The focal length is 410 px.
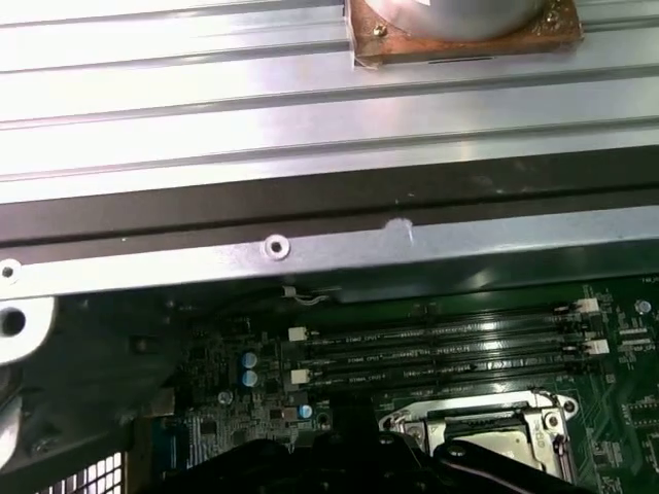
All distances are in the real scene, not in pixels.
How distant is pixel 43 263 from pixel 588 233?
0.335ft

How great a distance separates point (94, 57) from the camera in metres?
0.282

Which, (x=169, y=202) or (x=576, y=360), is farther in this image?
(x=576, y=360)

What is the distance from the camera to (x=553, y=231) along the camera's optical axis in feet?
0.250

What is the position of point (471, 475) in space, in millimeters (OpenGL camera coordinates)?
(36, -56, -100)

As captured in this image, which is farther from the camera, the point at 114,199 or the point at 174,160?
the point at 174,160

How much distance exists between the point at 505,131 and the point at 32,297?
27.1 cm

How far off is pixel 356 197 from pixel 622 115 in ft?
0.924

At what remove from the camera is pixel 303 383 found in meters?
0.206

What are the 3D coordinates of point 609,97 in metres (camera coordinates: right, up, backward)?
(0.189, 0.104, -0.272)

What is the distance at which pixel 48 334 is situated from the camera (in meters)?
0.075

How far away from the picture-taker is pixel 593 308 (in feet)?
0.664

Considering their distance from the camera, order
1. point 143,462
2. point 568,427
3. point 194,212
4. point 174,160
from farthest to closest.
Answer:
point 174,160
point 568,427
point 143,462
point 194,212

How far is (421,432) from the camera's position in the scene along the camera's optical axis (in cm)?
20.1

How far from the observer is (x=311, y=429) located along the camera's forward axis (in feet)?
0.677

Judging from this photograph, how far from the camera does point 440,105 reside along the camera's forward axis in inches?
10.70

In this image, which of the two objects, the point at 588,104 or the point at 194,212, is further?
the point at 588,104

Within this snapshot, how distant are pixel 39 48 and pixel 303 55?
0.187 meters

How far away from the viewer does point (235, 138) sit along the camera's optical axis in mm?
268

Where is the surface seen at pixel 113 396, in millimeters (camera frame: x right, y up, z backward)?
(-68, -46, -129)

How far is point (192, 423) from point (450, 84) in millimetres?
261

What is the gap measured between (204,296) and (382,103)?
0.184 metres

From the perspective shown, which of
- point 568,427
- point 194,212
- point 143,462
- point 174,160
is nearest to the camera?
point 194,212
